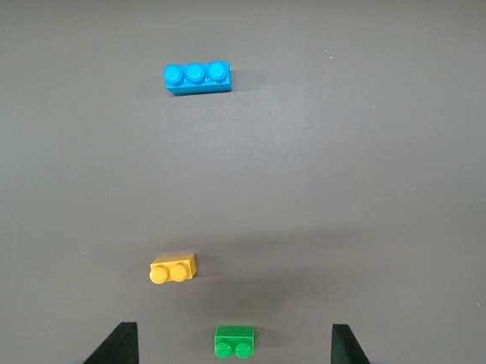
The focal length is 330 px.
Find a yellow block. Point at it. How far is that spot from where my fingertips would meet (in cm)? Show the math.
Where the fingertips would meet: at (236, 331), depth ≈ 16.4 cm
Yellow block: at (172, 267), depth ≈ 49.9 cm
Ahead = object depth − fingertip depth = 49.9 − 16.4 = 33.5 cm
Right of the fingertips ≈ -11.8 cm
Down from the fingertips ≈ 2.9 cm
Total distance = √(ahead² + right² + down²) = √(33.5² + (-11.8)² + 2.9²) = 35.6 cm
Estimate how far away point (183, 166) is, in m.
0.53
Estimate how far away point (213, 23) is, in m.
0.51
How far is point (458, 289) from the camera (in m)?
0.56
